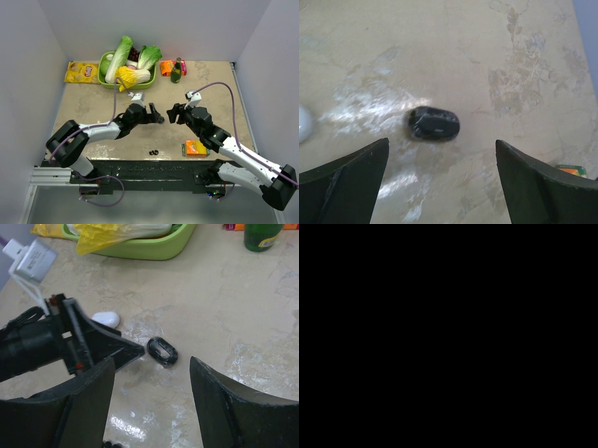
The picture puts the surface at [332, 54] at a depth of 18.5 cm.
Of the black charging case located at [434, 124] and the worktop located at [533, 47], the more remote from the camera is the worktop.
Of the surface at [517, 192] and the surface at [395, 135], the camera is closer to the surface at [517, 192].
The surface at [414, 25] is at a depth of 23.7 cm.
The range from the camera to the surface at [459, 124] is 22.6 cm.
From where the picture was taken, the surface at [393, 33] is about 22.2 cm away.
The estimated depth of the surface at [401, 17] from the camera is 23.0 cm.
